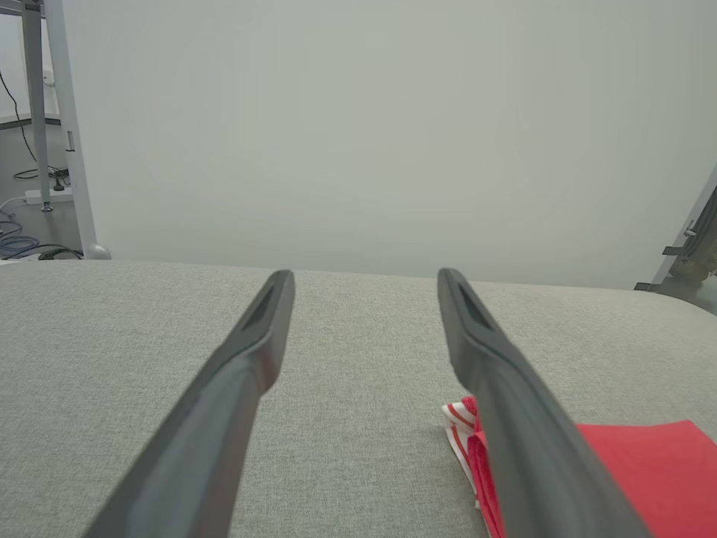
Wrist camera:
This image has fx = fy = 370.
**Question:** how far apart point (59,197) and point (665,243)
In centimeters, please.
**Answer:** Roughly 194.7 cm.

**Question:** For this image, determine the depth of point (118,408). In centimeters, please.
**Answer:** 25.3 cm.

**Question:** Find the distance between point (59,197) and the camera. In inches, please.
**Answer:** About 54.1 in from the camera.

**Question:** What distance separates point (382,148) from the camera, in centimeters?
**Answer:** I'd estimate 63.3 cm.

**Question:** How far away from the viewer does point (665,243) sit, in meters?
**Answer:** Estimated at 0.771 m.

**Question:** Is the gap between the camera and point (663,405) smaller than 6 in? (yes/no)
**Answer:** no

